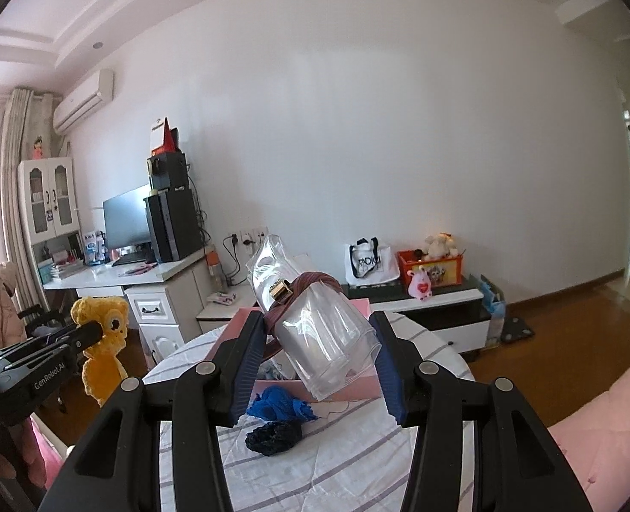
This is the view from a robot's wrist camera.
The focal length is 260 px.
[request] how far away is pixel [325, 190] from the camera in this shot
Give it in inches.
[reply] Close to 56.0 inches.
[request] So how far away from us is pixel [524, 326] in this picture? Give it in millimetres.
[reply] About 1301 millimetres.
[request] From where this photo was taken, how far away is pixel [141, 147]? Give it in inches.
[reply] Around 57.2 inches.
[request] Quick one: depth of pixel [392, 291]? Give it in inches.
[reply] Estimated at 52.1 inches.
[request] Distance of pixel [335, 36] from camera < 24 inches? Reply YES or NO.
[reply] NO
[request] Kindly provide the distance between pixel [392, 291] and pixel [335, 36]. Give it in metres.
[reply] Straight line: 1.523 metres.
